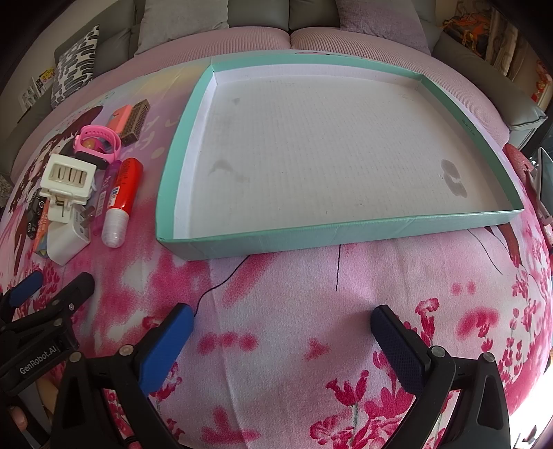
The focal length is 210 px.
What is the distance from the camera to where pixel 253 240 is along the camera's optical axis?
0.098 metres

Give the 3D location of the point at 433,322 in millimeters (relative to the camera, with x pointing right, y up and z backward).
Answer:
(93, -48, -98)

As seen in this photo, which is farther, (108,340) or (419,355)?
(108,340)

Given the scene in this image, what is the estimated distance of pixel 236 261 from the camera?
0.116m

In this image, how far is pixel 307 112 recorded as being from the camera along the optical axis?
16.4 cm

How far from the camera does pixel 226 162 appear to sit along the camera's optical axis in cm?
14.3

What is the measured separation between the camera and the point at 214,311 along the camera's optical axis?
0.344 feet

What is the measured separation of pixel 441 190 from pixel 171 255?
0.202 metres

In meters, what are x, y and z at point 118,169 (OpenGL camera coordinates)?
(-0.154, 0.071, -0.149)

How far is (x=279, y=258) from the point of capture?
4.58 inches

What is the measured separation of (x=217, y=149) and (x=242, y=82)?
0.418 feet

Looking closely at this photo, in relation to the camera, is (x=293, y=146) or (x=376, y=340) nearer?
(x=376, y=340)

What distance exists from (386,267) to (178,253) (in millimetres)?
116

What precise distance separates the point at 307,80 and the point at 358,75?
0.076m

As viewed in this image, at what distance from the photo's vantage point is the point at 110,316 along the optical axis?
9.9 cm

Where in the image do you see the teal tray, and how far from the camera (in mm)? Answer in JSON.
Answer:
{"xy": [345, 238], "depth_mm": 107}

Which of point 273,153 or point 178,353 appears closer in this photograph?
point 178,353

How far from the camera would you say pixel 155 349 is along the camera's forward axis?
6.7cm
